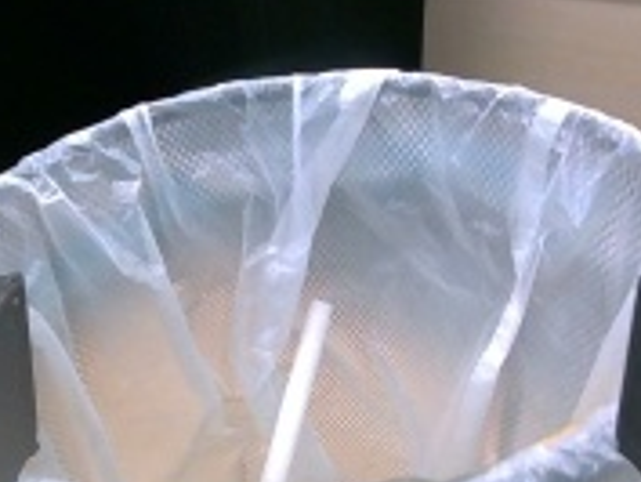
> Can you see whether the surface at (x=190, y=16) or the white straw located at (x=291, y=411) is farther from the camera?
surface at (x=190, y=16)
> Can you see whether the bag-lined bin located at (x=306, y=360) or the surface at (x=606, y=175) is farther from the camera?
bag-lined bin located at (x=306, y=360)
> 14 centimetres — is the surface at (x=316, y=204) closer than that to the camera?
No.
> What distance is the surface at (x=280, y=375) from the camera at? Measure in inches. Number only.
14.5
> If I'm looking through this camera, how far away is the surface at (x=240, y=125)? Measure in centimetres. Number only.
33.5
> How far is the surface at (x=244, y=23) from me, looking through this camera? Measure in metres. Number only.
1.351
